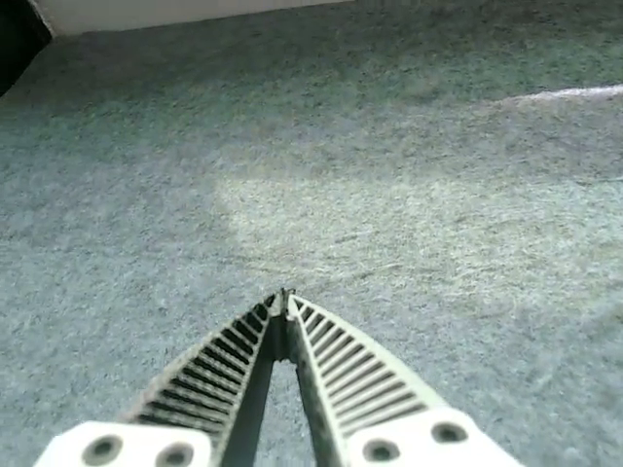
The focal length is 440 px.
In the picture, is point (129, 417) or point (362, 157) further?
point (362, 157)

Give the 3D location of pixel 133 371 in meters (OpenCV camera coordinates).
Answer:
(-0.090, 0.070, 0.223)

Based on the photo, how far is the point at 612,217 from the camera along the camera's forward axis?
0.21 m

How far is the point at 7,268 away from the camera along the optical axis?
29.5 cm

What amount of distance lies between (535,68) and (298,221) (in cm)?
19.2

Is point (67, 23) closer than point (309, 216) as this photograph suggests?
No

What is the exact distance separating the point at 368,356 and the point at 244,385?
29 millimetres

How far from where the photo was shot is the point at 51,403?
22.3 centimetres

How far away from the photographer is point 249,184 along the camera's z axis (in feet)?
0.95

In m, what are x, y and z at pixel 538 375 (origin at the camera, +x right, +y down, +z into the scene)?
(0.092, 0.057, 0.178)

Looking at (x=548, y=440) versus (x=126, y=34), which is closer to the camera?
(x=548, y=440)

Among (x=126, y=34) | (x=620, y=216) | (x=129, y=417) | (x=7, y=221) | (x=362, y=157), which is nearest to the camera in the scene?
(x=129, y=417)

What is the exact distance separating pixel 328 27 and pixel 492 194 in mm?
240

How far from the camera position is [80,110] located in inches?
16.01

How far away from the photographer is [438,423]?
77mm

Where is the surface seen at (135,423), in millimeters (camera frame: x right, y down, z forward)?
(-32, 34, 80)

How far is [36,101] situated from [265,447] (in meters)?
0.42

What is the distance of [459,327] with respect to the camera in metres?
0.20

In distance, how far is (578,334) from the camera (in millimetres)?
184

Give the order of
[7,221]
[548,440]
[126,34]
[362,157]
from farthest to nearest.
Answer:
1. [126,34]
2. [7,221]
3. [362,157]
4. [548,440]

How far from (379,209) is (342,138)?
7.1cm

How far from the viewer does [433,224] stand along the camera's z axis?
23.6cm

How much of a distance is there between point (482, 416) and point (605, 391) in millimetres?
48
